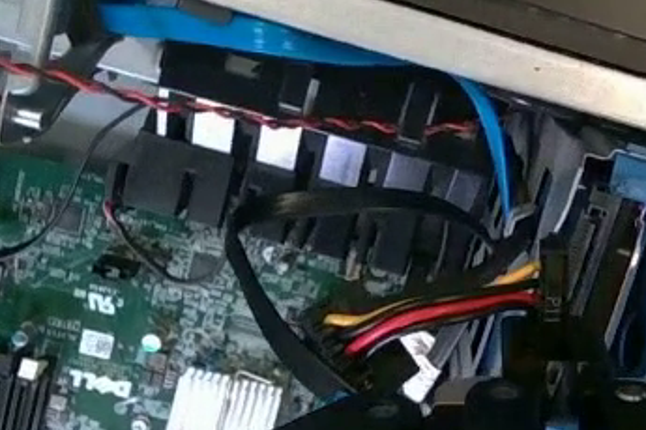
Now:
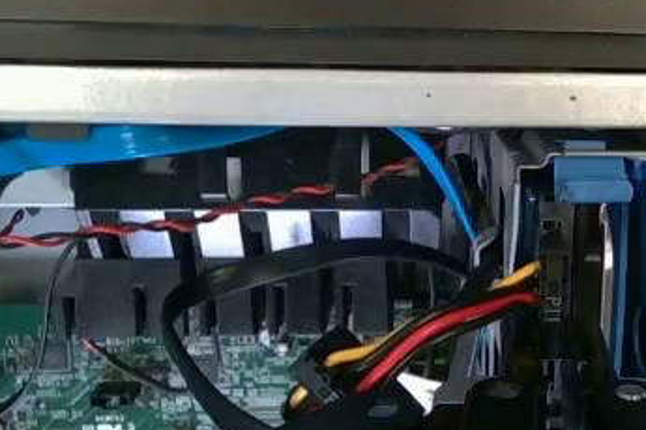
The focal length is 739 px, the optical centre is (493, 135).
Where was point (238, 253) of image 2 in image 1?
[289, 166]
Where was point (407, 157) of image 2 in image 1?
[469, 121]
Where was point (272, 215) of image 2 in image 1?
[332, 140]
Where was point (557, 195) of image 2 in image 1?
[613, 187]
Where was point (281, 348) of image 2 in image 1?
[282, 267]
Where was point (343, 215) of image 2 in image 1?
[395, 158]
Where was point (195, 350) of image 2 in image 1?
[203, 249]
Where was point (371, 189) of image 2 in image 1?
[427, 141]
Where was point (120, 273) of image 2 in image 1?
[176, 155]
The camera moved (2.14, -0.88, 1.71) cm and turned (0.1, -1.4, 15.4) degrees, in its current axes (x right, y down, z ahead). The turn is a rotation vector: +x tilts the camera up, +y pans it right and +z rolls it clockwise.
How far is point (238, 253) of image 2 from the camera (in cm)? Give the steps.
In image 1: (289, 166)
Lens distortion: small
With the camera's turn undone = (289, 166) rotated by (-0.1, 1.4, -15.4) degrees = (324, 217)
Shift in x = 324 − 238 = 86 px
Pixels from centre = 324 − 493 = -169 px
Depth = (focal length × move right − pixels from centre × move ahead) ÷ shift = (739 × 2.14 − (-169) × 1.71) ÷ 86 = (1581.46 − (-288.99)) ÷ 86 = 1870.45 ÷ 86 = 21.7 cm
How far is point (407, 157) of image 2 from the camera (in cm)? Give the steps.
In image 1: (469, 121)
Lens distortion: small
With the camera's turn undone = (469, 121) rotated by (-0.1, 1.4, -15.4) degrees = (484, 127)
Shift in x = 484 − 407 = 77 px
Pixels from centre = 484 − 493 = -9 px
Depth = (focal length × move right − pixels from centre × move ahead) ÷ shift = (739 × 2.14 − (-9) × 1.71) ÷ 77 = (1581.46 − (-15.39)) ÷ 77 = 1596.85 ÷ 77 = 20.7 cm
